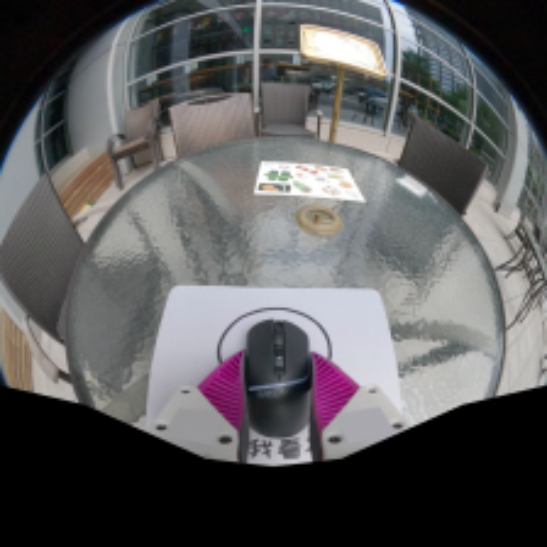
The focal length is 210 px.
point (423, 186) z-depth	47.0 cm
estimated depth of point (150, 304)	23.8 cm
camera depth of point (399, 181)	46.1 cm
